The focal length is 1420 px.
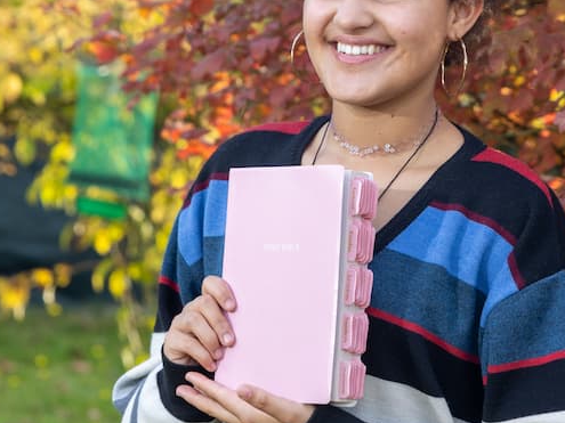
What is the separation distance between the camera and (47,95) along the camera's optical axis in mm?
6419

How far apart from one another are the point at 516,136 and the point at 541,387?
1.35 m

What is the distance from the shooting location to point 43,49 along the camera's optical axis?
593 cm

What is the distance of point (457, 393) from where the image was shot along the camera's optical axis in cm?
167

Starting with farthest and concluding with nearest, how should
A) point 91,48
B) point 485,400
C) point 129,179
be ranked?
point 129,179 → point 91,48 → point 485,400

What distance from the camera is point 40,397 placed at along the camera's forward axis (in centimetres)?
727

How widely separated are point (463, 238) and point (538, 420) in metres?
0.22

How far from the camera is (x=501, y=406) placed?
161 centimetres

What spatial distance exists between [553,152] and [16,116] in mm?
4237

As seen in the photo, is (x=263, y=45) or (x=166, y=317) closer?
(x=166, y=317)

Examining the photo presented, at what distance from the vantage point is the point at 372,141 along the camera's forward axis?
1.81 metres

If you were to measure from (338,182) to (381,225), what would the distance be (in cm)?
15

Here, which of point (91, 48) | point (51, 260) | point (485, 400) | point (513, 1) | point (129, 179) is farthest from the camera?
point (51, 260)

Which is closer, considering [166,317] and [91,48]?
[166,317]

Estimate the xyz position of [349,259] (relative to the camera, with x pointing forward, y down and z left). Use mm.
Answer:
(1589, 53, -75)

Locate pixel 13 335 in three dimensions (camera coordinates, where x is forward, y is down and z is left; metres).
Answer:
(8.79, 0.76, 1.65)

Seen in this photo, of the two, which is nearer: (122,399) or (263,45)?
(122,399)

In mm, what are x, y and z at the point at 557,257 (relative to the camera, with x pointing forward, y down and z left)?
(1623, 52, -315)

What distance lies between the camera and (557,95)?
269cm

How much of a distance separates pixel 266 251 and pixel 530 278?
0.30m

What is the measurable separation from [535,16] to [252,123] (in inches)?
28.8

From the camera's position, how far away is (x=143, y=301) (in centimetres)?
889

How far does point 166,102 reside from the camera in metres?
5.31
